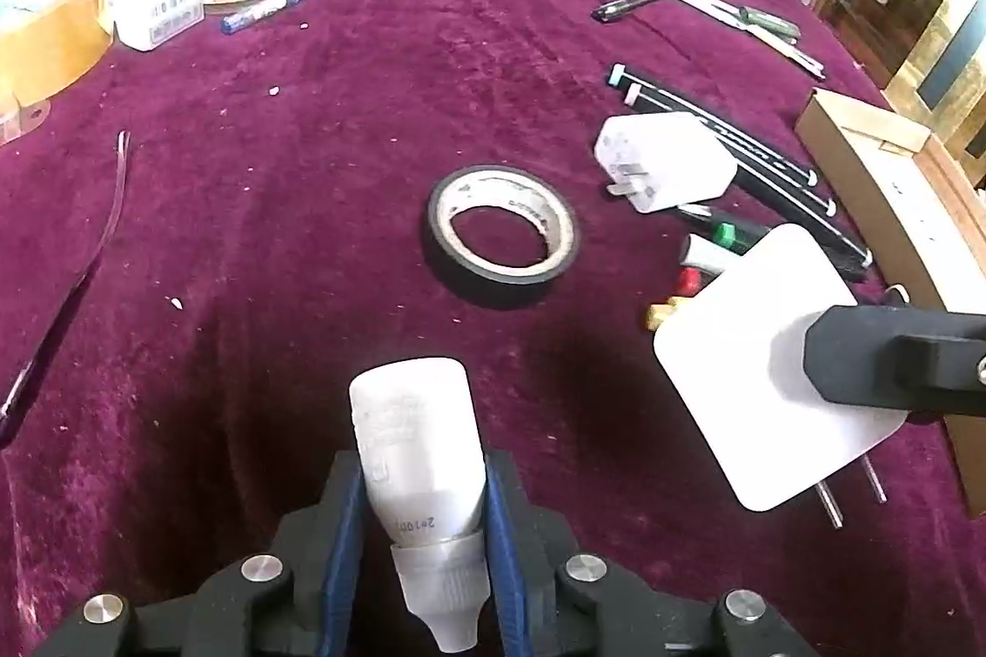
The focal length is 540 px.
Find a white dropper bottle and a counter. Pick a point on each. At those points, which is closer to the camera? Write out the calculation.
White dropper bottle: pixel (419, 452), depth: about 10.6 cm
Counter: pixel (292, 173), depth: about 21.9 cm
Depths: 10.6 < 21.9
Closer to the camera: white dropper bottle
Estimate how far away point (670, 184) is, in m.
0.22
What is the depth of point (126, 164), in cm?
21.2
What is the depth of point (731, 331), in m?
0.10
